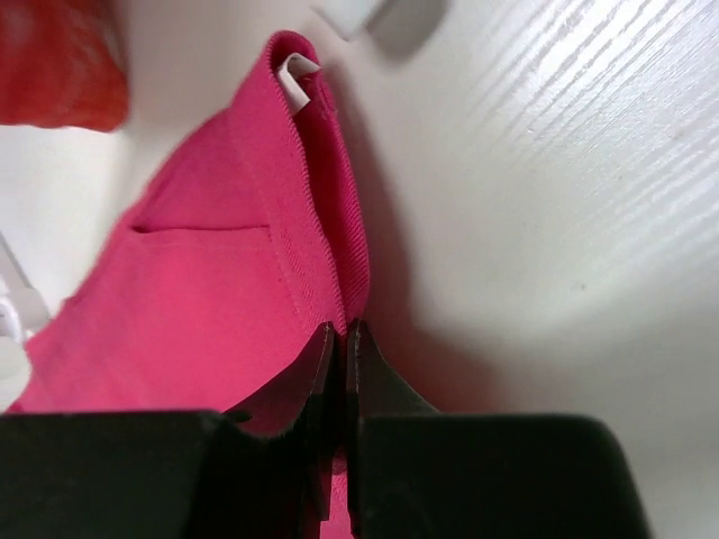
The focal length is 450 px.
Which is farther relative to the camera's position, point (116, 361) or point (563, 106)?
point (116, 361)

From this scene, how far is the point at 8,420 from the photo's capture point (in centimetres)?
3.4

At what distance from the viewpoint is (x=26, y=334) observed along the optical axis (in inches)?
18.00

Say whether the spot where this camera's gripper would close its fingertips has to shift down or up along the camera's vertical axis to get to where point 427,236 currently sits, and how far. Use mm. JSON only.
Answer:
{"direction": "up", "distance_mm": 33}

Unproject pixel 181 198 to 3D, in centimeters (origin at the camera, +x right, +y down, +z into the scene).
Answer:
(-9.7, -4.0, 23.7)

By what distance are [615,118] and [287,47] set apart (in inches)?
4.31

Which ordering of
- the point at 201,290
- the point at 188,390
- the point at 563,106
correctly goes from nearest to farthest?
the point at 563,106, the point at 201,290, the point at 188,390

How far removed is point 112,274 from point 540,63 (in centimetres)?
30.0

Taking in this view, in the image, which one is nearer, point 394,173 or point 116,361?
point 394,173

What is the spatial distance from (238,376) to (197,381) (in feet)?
0.16

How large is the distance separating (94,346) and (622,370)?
386mm

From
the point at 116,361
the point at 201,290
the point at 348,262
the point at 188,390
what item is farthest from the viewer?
the point at 116,361

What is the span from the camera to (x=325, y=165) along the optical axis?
16.1cm

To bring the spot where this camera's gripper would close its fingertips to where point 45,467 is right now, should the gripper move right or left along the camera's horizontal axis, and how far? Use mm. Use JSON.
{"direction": "left", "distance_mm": 17}

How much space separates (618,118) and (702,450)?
0.320 ft

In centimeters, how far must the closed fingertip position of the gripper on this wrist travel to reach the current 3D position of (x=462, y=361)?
4.9

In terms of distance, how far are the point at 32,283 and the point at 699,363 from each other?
22.58 inches

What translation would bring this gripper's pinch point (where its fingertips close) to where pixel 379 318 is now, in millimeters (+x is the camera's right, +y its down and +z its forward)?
(13, 0, 38)

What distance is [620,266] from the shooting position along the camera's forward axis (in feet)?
0.42

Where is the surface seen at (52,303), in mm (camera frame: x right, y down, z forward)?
(-317, 32, 450)

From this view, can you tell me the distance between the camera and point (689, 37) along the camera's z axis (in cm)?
10.7

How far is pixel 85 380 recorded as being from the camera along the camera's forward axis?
39.1 centimetres

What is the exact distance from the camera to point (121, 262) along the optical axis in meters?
0.30

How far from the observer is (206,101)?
0.22m

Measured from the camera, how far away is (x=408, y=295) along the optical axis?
0.577 feet

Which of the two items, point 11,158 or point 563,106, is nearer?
point 563,106

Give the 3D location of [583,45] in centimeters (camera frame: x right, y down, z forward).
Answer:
(6.1, -6.2, 12.0)
